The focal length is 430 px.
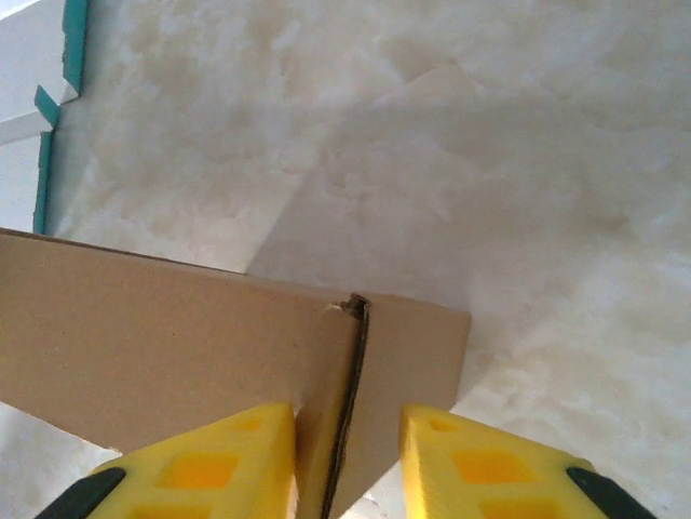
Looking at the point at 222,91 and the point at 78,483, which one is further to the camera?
the point at 222,91

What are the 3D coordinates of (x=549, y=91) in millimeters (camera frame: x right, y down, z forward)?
(109, -93, 226)

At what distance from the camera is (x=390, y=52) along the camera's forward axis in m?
0.269

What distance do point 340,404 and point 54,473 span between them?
0.371 metres

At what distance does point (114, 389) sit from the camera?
0.125 meters

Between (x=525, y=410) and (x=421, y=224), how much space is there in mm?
112

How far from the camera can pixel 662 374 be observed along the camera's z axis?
19.0cm

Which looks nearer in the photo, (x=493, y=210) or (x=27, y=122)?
(x=493, y=210)

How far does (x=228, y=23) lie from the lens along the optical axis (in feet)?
1.084

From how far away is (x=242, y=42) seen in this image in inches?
12.67

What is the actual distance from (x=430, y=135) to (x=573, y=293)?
0.118m

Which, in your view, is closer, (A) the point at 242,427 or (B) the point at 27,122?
(A) the point at 242,427

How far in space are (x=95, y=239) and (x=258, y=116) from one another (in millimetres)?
183

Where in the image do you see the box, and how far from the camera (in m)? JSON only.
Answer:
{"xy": [162, 324], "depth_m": 0.119}

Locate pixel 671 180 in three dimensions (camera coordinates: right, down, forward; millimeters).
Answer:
(153, -40, 198)

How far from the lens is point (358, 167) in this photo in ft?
0.875

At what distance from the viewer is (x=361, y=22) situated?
0.920 ft

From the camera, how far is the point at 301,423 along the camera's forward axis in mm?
93
